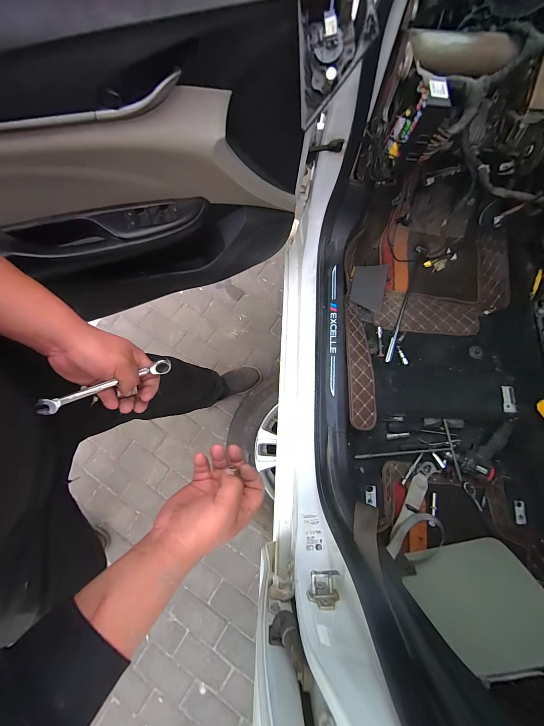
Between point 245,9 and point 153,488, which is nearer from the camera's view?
point 245,9

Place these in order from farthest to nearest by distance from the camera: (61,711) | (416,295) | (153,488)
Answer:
(153,488) → (416,295) → (61,711)

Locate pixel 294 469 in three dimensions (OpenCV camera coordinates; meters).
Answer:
(0.072, 0.348, 0.923)

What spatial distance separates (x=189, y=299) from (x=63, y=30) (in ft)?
3.241

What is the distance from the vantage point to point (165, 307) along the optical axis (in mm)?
1307

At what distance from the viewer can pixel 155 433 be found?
1182 mm

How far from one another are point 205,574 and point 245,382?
0.737 metres

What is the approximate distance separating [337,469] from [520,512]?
56.8 cm

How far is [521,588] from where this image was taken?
0.684 metres

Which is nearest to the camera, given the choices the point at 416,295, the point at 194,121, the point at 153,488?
the point at 194,121

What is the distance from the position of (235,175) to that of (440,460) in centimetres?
95.0

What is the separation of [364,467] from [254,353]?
0.640 meters

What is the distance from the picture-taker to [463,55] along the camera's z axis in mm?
528

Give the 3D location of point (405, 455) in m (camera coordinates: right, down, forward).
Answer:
(0.418, 0.291, 0.891)

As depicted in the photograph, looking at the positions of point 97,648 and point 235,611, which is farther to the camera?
point 235,611

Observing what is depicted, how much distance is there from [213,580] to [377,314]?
1144mm

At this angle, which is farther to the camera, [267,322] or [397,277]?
[267,322]

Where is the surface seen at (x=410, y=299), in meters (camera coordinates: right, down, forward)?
(0.490, -0.226, 1.005)

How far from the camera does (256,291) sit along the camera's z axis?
1.311m

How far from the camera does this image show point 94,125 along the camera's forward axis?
1.333 ft

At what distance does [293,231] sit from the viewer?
3.519 ft

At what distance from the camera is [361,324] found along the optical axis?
962 mm

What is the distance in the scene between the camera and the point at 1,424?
1.025 feet
